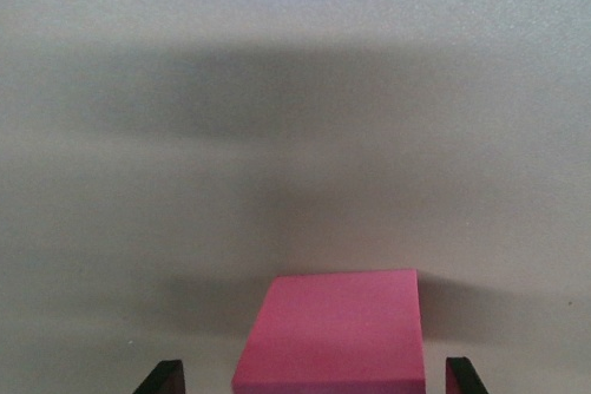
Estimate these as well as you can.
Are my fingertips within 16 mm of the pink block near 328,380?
no

